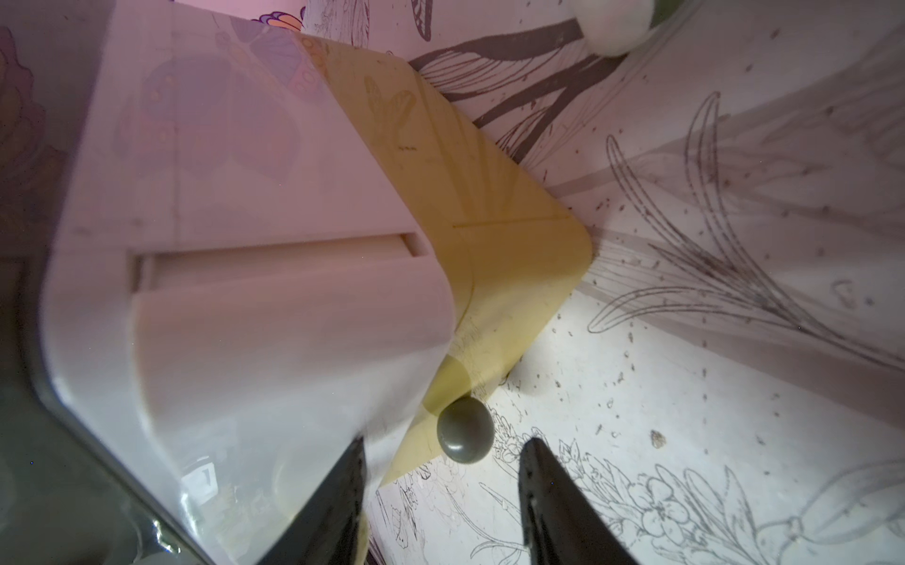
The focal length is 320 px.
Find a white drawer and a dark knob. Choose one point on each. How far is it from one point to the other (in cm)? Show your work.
White drawer: at (245, 317), depth ≈ 5.9 cm
Dark knob: at (464, 430), depth ≈ 14.9 cm
Difference in the image plane ≈ 7.5 cm
Depth difference = 14.9 - 5.9 = 9.0 cm
Distance = sqrt(difference in the image plane^2 + depth difference^2) = sqrt(7.5^2 + 9.0^2) = 11.7 cm
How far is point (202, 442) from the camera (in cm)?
6.4
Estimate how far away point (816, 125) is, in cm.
7.7
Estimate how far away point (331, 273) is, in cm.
7.0
